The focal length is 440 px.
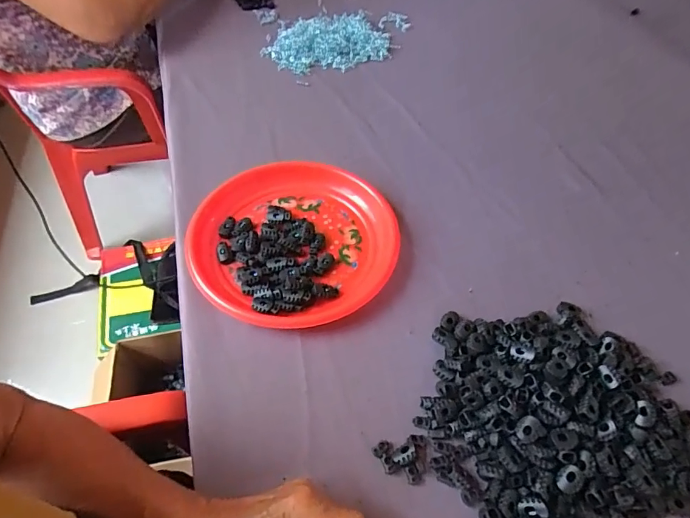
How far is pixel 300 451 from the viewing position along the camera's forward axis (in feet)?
1.258

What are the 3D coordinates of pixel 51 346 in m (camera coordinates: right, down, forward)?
(-0.754, 0.226, 1.141)

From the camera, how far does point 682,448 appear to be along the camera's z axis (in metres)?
0.380

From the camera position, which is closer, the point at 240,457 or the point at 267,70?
the point at 240,457

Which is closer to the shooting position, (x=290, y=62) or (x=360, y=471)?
(x=360, y=471)

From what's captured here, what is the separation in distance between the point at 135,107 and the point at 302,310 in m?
0.670

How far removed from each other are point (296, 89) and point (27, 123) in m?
0.607

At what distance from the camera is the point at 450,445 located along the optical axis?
380 millimetres

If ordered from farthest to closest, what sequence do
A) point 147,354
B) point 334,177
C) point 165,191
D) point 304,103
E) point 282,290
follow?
1. point 165,191
2. point 147,354
3. point 304,103
4. point 334,177
5. point 282,290

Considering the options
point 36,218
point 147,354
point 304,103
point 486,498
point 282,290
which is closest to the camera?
point 486,498

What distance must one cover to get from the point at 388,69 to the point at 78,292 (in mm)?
929

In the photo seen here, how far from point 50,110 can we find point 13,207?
31.5cm

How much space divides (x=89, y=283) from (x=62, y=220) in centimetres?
16.5

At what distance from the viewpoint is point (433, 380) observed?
0.414m

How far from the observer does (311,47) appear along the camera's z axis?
0.747m

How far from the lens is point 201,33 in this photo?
0.841 metres

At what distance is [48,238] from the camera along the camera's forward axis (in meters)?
1.068

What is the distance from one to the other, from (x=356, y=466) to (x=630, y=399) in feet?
0.803

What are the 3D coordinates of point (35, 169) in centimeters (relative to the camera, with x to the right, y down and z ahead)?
(-68.8, -19.8, 98.6)

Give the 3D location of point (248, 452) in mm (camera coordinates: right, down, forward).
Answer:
(-85, 168, 387)

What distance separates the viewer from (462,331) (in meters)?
0.430

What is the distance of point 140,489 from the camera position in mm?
316

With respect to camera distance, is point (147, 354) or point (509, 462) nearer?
point (509, 462)
